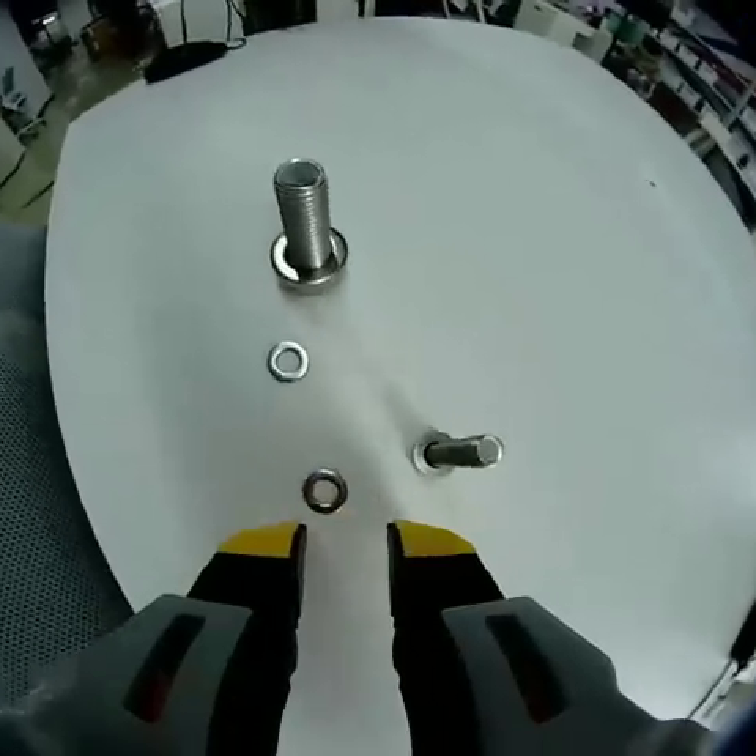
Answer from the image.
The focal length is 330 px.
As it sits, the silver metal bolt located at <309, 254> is 67 millimeters tall.
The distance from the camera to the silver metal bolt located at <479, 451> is 84 millimeters.
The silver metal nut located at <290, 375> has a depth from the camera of 150 millimeters.
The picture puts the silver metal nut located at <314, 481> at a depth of 140 millimeters.
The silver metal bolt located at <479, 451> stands 61 millimeters high.
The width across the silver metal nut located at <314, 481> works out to 19 millimeters.
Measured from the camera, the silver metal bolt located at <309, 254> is 134 millimeters away.
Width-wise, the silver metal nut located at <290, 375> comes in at 18 millimeters.
